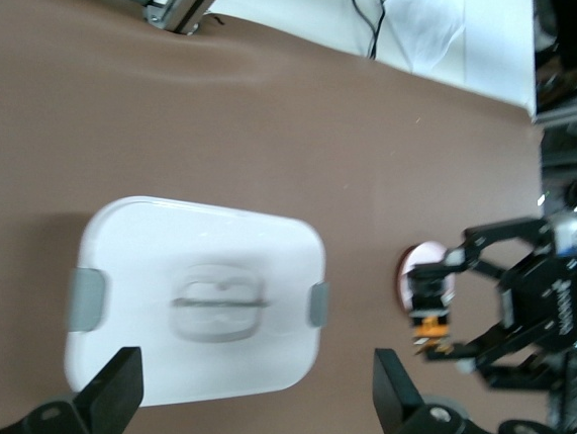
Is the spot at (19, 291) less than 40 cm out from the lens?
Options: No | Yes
No

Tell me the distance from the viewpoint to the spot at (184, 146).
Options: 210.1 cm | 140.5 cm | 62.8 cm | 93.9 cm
62.8 cm

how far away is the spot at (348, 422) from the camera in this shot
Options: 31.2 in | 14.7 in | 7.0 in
31.2 in

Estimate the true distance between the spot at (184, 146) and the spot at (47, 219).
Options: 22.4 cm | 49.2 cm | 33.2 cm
22.4 cm

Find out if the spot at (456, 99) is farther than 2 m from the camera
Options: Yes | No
No

